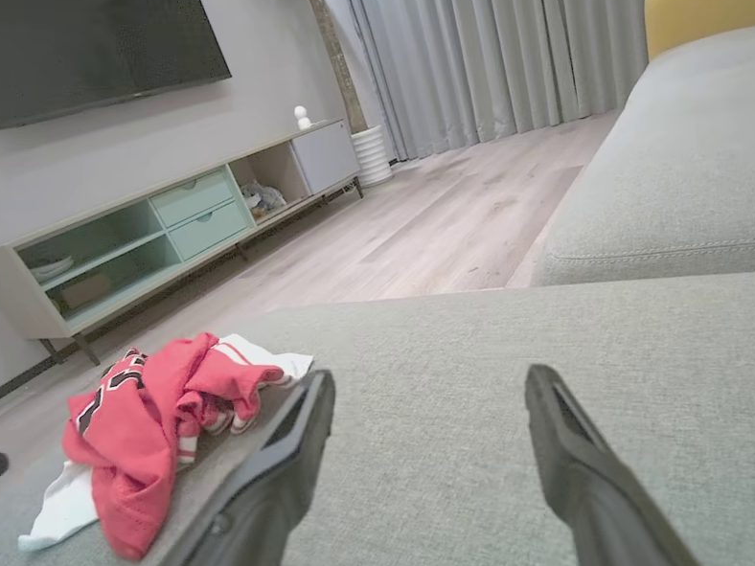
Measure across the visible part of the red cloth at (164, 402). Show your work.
Real size ≈ 13.6 cm
Endpoints: (93, 495), (216, 337)
Size in the image = √((216 - 93)² + (495 - 337)²) = 200 px
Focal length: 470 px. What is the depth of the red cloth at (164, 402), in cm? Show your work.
Depth = focal length · real size / size in the image = 470 · 13.6 / 200 = 32.0 cm
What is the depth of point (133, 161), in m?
2.215
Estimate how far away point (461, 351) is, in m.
0.324
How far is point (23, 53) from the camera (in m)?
1.760
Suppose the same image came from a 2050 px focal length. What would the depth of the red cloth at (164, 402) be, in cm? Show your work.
Depth = focal length · real size / size in the image = 2050 · 13.6 / 200 = 139.4 cm
